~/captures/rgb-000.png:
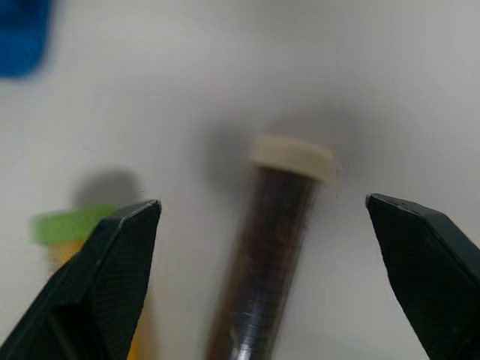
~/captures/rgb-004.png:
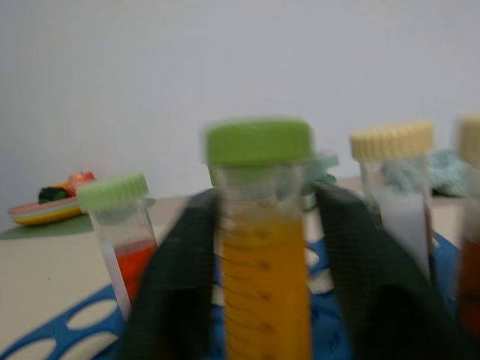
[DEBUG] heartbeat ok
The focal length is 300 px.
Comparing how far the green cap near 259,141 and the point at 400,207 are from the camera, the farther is the point at 400,207.
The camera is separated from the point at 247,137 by 83 mm.
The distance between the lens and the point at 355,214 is 73 mm.
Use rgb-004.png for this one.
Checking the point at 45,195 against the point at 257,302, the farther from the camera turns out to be the point at 45,195.
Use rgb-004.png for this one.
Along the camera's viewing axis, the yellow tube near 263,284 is 89 mm out.
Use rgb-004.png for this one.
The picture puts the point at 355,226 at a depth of 70 mm.
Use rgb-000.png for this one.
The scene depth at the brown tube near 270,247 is 117 mm.
